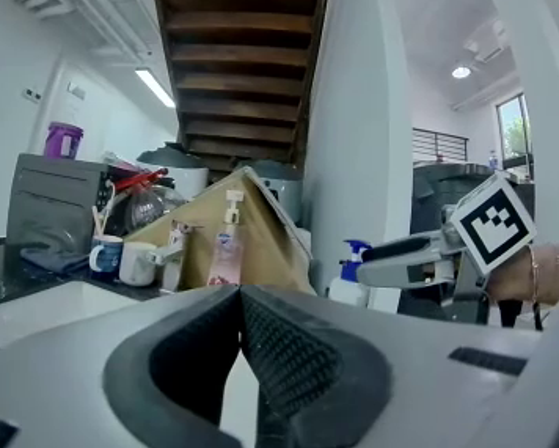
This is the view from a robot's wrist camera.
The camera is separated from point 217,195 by 0.517 m.
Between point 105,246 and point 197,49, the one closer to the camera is point 105,246.
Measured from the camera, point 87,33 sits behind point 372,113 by 0.588 m.
